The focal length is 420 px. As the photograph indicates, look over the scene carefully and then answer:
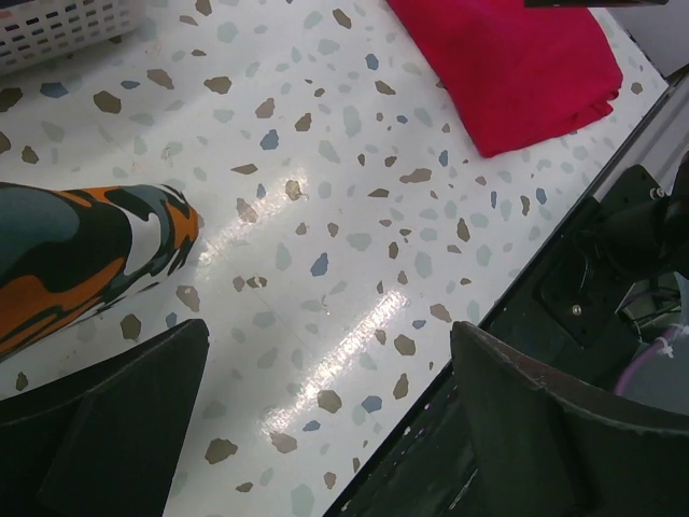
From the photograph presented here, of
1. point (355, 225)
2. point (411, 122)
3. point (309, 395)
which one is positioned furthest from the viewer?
point (411, 122)

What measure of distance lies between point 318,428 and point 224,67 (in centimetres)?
27.6

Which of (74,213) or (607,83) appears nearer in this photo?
(74,213)

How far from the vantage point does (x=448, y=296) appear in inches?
13.40

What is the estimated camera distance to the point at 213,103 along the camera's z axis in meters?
0.311

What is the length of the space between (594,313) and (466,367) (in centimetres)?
30.2

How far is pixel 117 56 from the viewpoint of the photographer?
0.972ft

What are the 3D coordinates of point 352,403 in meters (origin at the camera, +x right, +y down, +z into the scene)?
(0.001, 0.101, 0.300)

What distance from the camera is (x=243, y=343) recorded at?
28.6 cm

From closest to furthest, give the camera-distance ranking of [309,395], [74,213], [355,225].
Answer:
[74,213]
[309,395]
[355,225]

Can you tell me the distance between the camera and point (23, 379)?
0.244 metres

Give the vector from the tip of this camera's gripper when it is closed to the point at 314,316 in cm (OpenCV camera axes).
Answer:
(-1.8, 1.5, 15.6)

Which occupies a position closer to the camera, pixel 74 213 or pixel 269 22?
pixel 74 213

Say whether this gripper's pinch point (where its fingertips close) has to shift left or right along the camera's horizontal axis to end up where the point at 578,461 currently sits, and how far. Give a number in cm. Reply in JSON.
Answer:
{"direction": "right", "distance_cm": 4.6}

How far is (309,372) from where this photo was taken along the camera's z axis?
0.969 feet

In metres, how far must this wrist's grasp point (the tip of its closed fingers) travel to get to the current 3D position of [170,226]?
0.100

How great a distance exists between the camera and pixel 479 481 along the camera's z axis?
1.022 feet

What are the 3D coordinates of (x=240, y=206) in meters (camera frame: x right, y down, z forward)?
(-0.080, -0.040, 0.303)

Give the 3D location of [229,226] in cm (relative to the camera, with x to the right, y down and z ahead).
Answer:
(-8.6, -2.5, 29.8)

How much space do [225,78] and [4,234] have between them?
25.6 centimetres

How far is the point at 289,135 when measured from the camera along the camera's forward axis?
0.325 meters

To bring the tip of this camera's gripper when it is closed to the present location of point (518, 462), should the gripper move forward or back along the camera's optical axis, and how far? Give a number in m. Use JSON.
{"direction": "back", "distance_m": 0.056}

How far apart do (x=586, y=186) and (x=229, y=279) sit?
1.146 feet

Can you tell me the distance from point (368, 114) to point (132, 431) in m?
0.308

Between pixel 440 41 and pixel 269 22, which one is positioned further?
pixel 440 41

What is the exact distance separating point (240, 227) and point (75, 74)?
0.153 meters

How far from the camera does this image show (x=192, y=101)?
1.006ft
